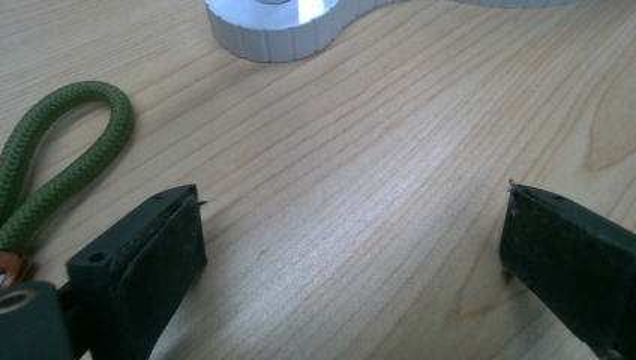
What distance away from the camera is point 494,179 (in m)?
0.108

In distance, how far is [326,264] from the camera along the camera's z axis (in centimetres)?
9.4

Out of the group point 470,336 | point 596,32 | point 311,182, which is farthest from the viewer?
point 596,32

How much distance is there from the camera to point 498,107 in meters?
0.122

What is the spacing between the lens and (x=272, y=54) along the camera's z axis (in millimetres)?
129

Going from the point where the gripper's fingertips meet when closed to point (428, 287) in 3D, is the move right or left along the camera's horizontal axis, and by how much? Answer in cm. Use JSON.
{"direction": "right", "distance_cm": 2.1}

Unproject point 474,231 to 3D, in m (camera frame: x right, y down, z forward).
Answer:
(0.048, 0.016, 0.099)

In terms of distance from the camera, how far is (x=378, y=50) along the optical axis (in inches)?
5.38

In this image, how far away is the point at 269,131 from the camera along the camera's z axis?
117 mm

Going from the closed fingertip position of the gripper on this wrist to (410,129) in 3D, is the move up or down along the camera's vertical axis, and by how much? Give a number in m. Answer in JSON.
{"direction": "up", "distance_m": 0.025}

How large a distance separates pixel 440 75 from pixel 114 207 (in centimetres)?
12.7

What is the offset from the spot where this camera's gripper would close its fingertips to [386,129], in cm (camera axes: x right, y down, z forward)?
(1.4, -2.5, 0.5)

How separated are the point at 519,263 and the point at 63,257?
0.126 meters

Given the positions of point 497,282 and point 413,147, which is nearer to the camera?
point 497,282

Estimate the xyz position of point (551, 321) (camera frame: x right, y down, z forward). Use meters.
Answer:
(0.063, 0.038, 0.087)

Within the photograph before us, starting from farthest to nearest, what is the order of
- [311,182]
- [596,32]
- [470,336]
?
[596,32]
[311,182]
[470,336]

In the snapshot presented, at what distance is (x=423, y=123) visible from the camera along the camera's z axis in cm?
11.8

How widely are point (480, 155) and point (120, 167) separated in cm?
12.4

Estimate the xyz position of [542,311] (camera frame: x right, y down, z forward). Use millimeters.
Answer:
(62, 36, 88)

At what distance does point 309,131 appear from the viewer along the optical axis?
117 millimetres

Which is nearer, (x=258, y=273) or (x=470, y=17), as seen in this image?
(x=258, y=273)

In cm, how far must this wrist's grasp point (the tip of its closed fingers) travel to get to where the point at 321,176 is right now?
1.3

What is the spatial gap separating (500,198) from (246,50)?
0.353 ft

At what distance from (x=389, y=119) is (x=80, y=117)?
0.115 meters

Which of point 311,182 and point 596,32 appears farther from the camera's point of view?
point 596,32

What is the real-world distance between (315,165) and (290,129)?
18mm

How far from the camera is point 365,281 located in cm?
9.2
